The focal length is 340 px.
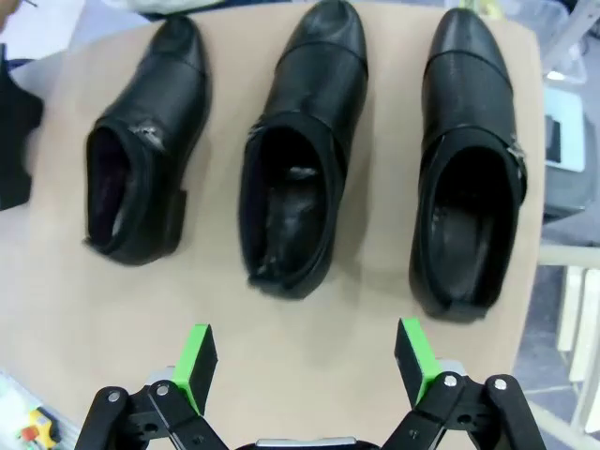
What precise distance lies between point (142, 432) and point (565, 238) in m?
1.36

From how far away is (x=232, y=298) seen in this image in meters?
0.33

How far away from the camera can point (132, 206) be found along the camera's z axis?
0.857ft

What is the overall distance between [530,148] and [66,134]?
1.841ft

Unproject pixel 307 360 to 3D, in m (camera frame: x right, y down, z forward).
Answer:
(0.007, 0.123, 0.309)

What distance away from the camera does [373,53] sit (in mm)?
290

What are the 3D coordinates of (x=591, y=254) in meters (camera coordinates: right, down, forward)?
(0.576, 0.046, 0.495)

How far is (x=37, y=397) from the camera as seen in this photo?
16.96 inches

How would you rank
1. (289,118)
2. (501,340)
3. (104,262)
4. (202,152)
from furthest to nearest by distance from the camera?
(104,262) > (202,152) > (501,340) > (289,118)

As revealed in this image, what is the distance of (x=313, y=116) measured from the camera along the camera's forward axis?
0.706 ft

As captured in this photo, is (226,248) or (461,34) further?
(226,248)

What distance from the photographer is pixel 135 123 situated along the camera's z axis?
0.26 m

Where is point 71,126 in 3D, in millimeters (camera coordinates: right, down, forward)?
(-320, -147, 386)

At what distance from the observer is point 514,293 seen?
0.859 feet

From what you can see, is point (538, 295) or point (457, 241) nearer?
point (457, 241)

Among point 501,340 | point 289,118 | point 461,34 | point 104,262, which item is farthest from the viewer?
point 104,262

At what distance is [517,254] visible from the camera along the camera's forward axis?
0.26 metres

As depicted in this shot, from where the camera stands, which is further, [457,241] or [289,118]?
[457,241]

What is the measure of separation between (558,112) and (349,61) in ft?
2.18

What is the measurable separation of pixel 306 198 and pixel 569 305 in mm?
1112

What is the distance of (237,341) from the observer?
0.33m

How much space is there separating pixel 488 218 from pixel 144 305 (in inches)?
13.91

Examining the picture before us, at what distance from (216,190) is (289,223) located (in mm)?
95
